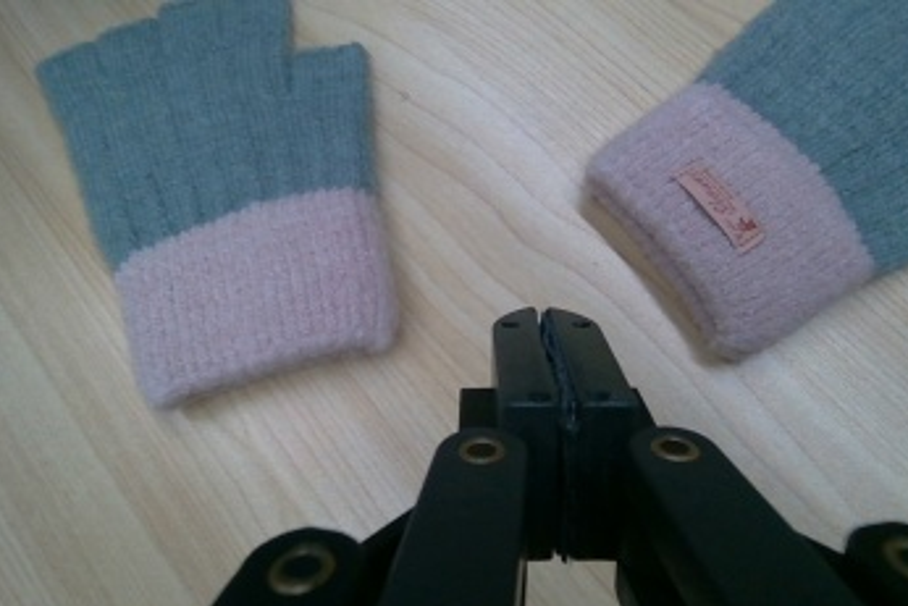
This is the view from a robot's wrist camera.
The pink ribbed cuff at (258, 295) — real length? (in centimeters) -> 8.4 centimetres.
How wide is the pink ribbed cuff at (258, 295) where the fingers would close on it? (in centimeters) -> 5.2 centimetres.
What is the distance between the camera and the pink ribbed cuff at (258, 295)? (in centimeters) -> 17.7 centimetres.
